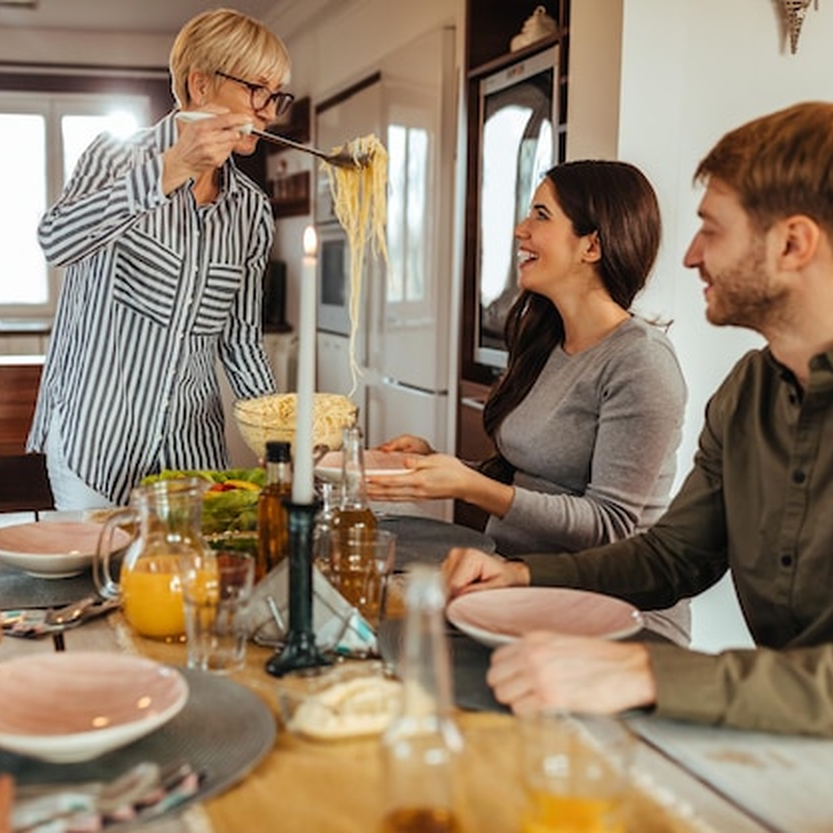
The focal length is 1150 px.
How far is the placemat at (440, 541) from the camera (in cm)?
194.2
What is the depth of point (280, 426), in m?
2.04
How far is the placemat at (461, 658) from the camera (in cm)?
129.9
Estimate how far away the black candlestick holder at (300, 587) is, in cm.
125.5
